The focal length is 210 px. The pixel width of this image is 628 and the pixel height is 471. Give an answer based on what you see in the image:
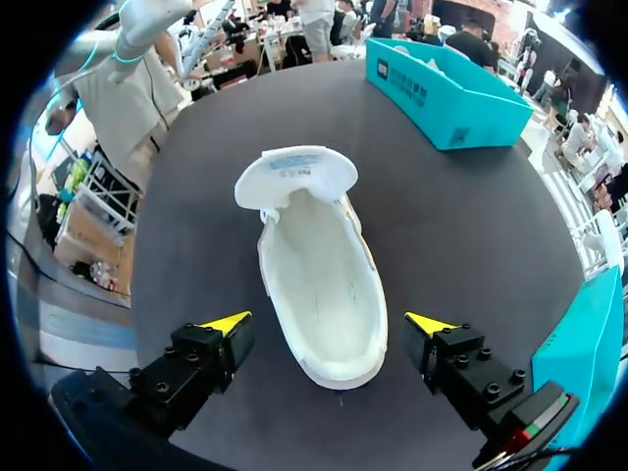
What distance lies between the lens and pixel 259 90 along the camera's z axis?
478 millimetres

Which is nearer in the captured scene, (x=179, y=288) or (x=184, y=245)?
(x=179, y=288)

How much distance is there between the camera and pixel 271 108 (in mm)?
418

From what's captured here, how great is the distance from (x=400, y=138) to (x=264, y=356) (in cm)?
41.7

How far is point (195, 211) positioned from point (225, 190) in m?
0.065

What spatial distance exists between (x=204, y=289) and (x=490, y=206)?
473mm

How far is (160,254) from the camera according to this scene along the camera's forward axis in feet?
0.905

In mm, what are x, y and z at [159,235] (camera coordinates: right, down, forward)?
(-317, -12, 292)

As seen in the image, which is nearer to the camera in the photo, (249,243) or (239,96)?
(249,243)

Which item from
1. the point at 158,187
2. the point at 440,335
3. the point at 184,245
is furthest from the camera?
the point at 158,187

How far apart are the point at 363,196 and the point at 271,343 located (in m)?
0.233

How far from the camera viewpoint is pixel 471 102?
217mm

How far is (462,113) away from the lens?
0.240 meters

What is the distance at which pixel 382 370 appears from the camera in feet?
0.653

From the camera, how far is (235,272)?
25.7cm

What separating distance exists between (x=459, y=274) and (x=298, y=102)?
49.1 centimetres

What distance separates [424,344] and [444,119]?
0.364 m

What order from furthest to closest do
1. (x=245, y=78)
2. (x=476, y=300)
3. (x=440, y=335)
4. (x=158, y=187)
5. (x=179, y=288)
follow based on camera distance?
(x=245, y=78) → (x=158, y=187) → (x=179, y=288) → (x=476, y=300) → (x=440, y=335)

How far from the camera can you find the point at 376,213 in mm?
278

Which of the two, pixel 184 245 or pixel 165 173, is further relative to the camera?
pixel 165 173

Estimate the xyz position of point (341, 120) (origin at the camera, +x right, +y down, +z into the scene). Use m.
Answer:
(0.028, -0.249, 0.372)

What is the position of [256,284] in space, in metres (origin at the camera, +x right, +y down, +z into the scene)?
(-0.092, 0.054, 0.249)

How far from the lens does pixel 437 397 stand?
175mm
